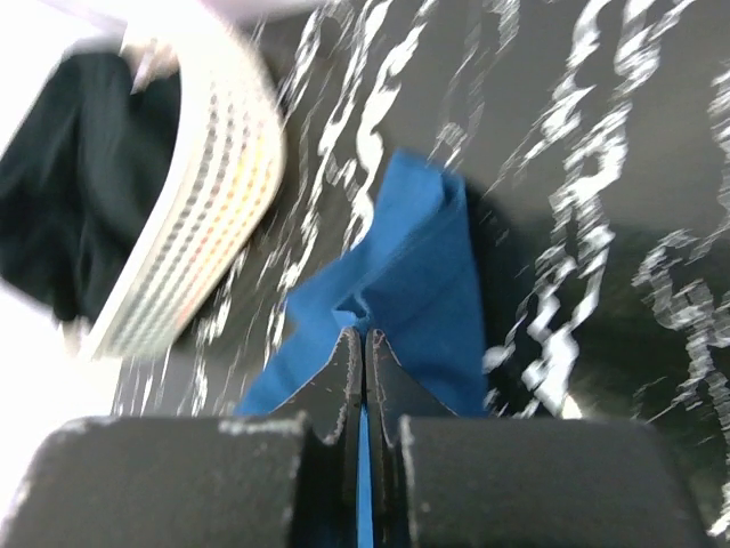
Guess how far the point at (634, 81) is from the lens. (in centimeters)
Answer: 16.5
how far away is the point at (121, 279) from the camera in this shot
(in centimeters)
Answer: 31.5
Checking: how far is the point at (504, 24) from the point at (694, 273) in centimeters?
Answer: 14.1
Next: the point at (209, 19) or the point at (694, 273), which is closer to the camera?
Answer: point at (694, 273)
